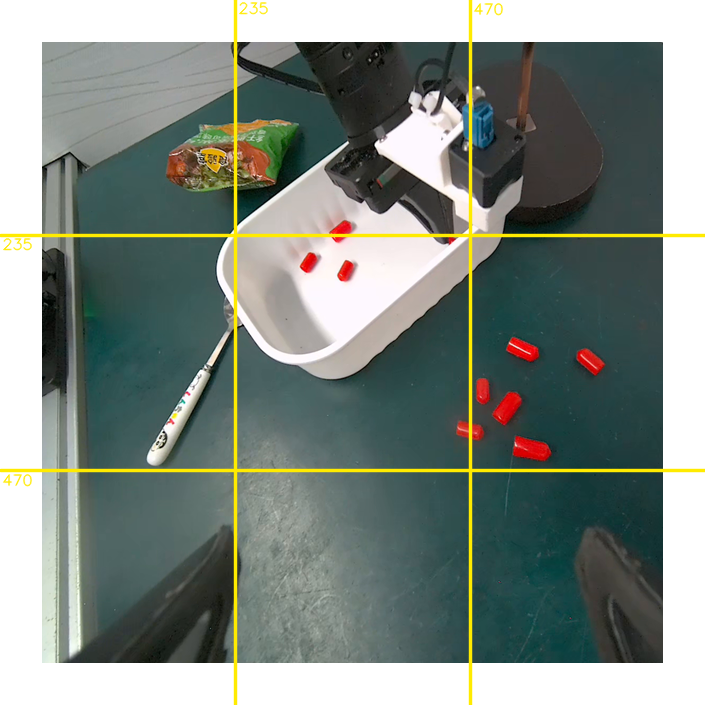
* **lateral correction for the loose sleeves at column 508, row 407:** 8 cm right.
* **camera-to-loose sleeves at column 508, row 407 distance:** 27 cm.
